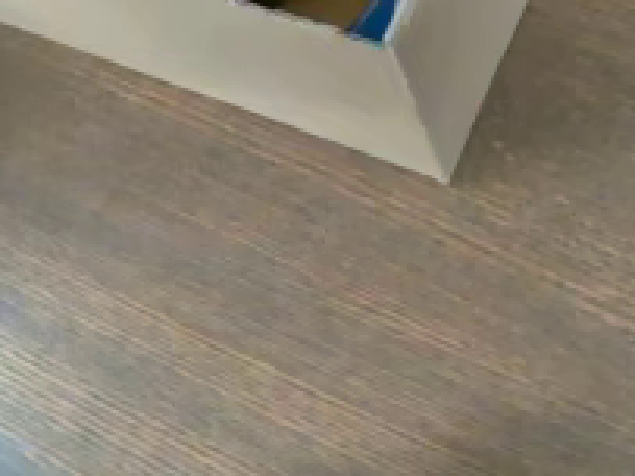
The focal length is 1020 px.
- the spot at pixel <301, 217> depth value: 12.8 inches
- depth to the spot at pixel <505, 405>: 11.7 inches
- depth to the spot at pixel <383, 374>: 12.0 inches
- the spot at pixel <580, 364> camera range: 11.6 inches
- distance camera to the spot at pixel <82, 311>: 13.2 inches
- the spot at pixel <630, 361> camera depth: 11.4 inches
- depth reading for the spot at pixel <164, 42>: 11.5 inches
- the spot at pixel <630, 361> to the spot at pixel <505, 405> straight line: 1.4 inches
